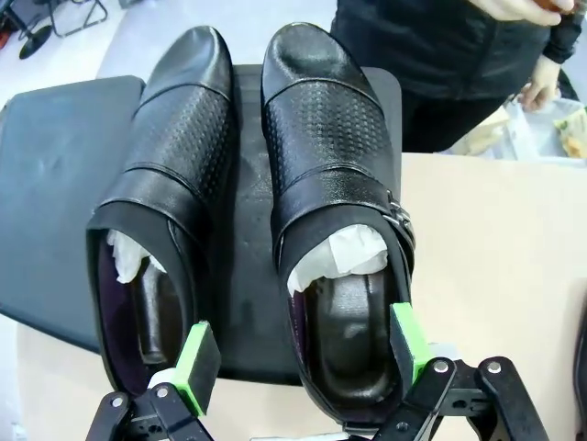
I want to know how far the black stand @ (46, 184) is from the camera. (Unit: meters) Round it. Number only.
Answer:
0.26
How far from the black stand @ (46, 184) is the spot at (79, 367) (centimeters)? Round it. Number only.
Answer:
21
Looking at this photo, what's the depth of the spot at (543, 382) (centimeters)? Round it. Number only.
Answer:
27
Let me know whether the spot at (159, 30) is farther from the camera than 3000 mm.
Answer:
No.
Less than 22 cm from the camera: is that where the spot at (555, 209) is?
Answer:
No.
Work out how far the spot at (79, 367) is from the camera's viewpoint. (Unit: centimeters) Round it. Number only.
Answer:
31
